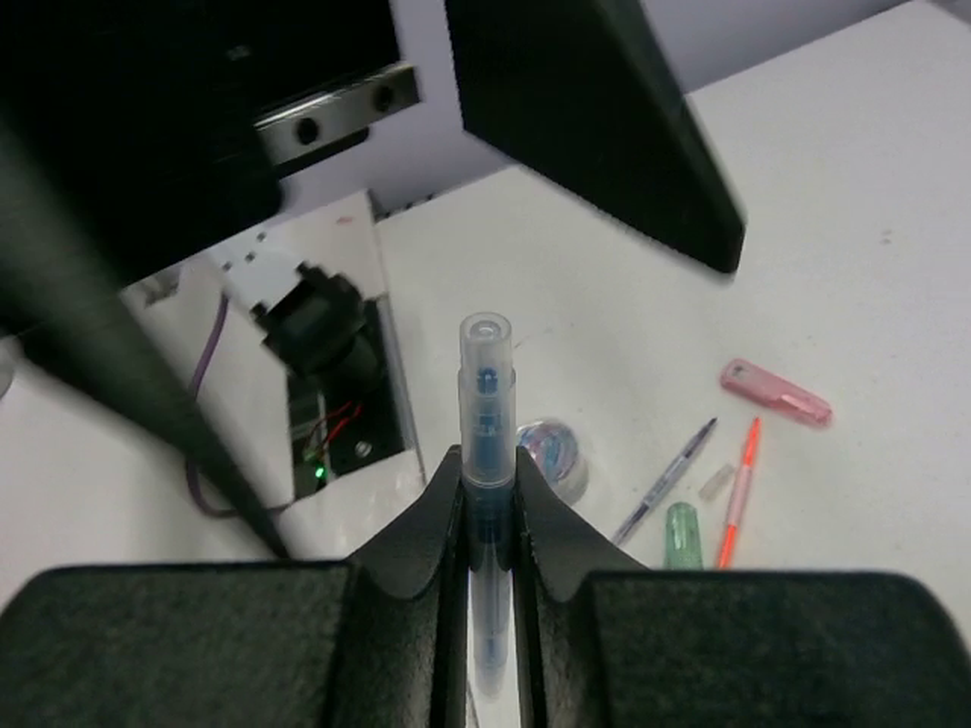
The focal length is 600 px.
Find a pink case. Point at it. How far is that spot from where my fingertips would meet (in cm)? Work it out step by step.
Where the fingertips would meet: at (491, 445), depth ≈ 14.9 cm
Pink case: at (744, 378), depth ≈ 47.7 cm
Ahead = object depth - fingertip depth = 47.7 - 14.9 = 32.8 cm
Right of the fingertips ≈ 19.9 cm
Down from the fingertips ≈ -1.4 cm
Distance = √(ahead² + right² + down²) = √(32.8² + 19.9² + (-1.4)²) = 38.4 cm
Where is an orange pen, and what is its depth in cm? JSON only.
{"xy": [744, 478], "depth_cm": 44.3}
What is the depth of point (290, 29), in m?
0.123
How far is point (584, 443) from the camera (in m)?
0.498
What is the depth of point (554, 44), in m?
0.092
